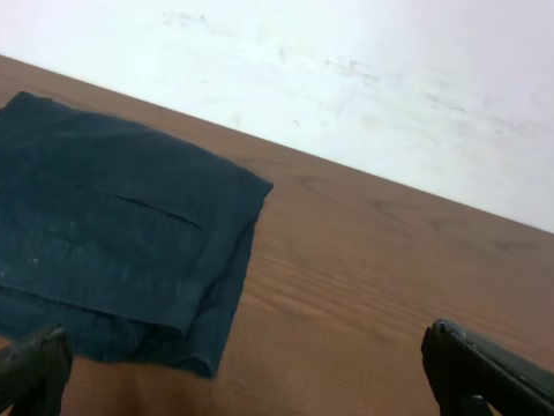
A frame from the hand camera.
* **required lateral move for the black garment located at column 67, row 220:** left
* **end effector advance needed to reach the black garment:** 17 cm
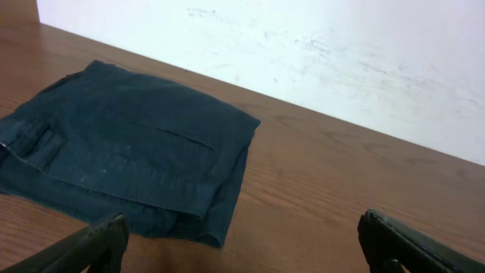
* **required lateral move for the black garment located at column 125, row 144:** left
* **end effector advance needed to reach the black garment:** 17 cm
